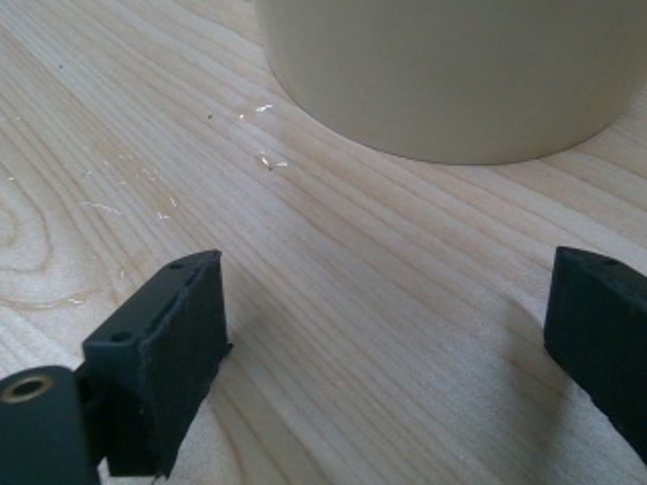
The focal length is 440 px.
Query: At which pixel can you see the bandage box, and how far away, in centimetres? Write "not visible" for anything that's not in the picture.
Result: not visible
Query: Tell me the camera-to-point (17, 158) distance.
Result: 13.6cm
